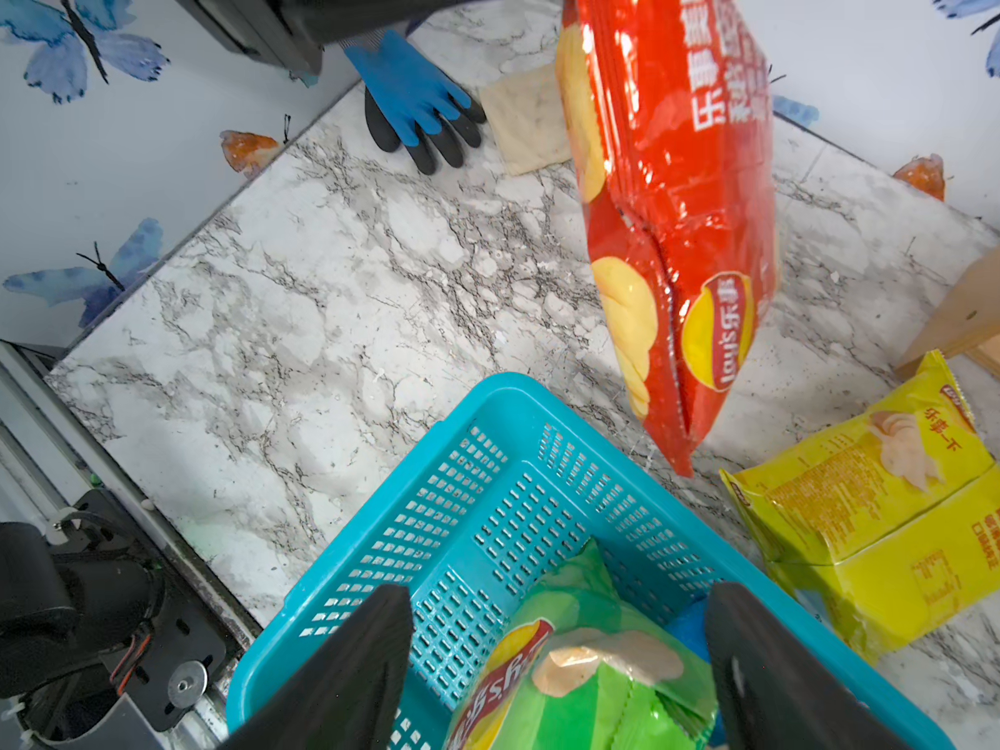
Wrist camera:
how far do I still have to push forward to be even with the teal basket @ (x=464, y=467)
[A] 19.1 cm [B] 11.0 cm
[A]
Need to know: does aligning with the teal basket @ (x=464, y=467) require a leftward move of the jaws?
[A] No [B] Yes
[B]
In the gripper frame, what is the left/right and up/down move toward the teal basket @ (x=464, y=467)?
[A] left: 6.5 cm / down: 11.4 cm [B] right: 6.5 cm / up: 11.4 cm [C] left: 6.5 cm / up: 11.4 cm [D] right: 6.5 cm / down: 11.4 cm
[A]
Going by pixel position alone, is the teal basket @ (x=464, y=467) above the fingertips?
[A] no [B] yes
[B]
